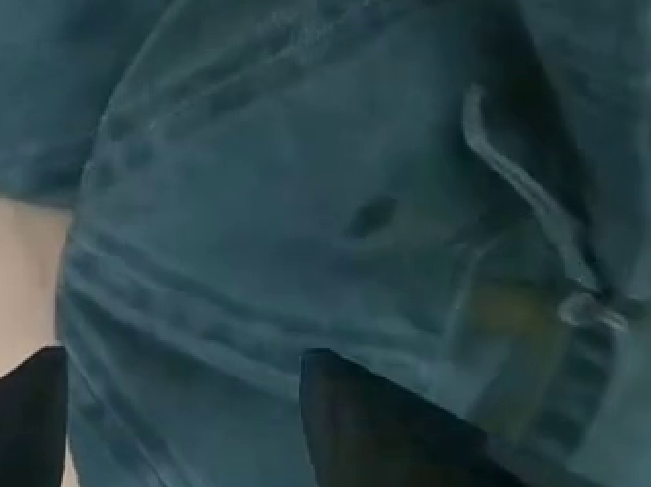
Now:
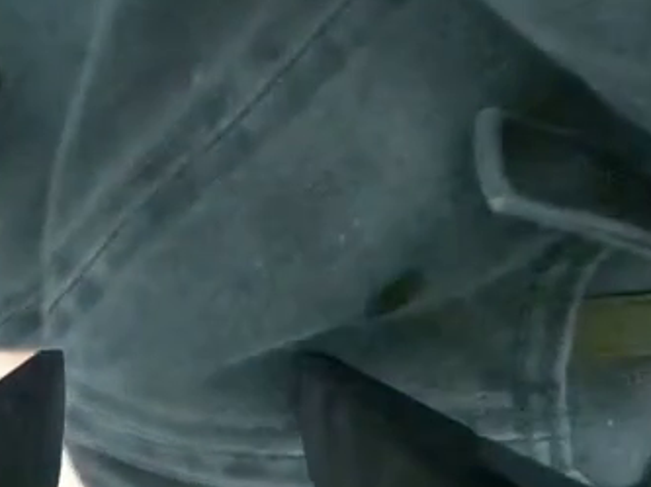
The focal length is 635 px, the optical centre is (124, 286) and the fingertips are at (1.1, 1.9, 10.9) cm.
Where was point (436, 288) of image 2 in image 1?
[405, 222]
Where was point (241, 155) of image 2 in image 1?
[291, 79]
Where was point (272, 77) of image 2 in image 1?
[331, 29]
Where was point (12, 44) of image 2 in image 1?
out of view
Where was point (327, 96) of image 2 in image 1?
[364, 53]
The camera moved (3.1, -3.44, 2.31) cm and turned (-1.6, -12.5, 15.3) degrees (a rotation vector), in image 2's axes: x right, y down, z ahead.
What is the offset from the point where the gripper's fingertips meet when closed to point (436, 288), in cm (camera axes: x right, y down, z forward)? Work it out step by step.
Match in image 1: (405, 222)
Lens distortion: small
Without the rotation = (405, 222) rotated by (1.6, 12.5, -15.3) degrees = (557, 93)
Disparity in y = 93 - 288 = -195 px
Pixels from centre = 93 - 286 = -193 px
Depth = (focal length * move down - pixels from centre * move ahead) / disparity = (635 * (-3.44) - (-193) * 2.31) / (-195) = (-2184.4 - (-445.83)) / (-195) = -1738.57 / (-195) = 8.9 cm
Right of the camera = (x - centre x) * depth / focal length = (436 - 124) * 8.9 / 635 = 4.4 cm
Down from the camera = (y - centre y) * depth / focal length = (288 - 286) * 8.9 / 635 = 0.0 cm
Offset = (right, down, depth) - fingertips = (4.4, 0.0, 8.9) - (1.1, 1.9, 10.9) = (3.3, -1.9, -2.0) cm
Between the fingers? no
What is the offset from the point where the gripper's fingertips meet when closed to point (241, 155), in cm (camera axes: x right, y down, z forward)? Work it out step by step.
Match in image 1: (291, 79)
Lens distortion: small
Without the rotation = (291, 79) rotated by (1.6, 12.5, -15.3) degrees = (381, -17)
Disparity in y = -17 - 155 = -172 px
Pixels from centre = -17 - 286 = -303 px
Depth = (focal length * move down - pixels from centre * move ahead) / disparity = (635 * (-3.44) - (-303) * 2.31) / (-172) = (-2184.4 - (-699.93)) / (-172) = -1484.47 / (-172) = 8.6 cm
Right of the camera = (x - centre x) * depth / focal length = (241 - 124) * 8.6 / 635 = 1.6 cm
Down from the camera = (y - centre y) * depth / focal length = (155 - 286) * 8.6 / 635 = -1.8 cm
Offset = (right, down, depth) - fingertips = (1.6, -1.8, 8.6) - (1.1, 1.9, 10.9) = (0.5, -3.7, -2.3) cm
Between the fingers? no
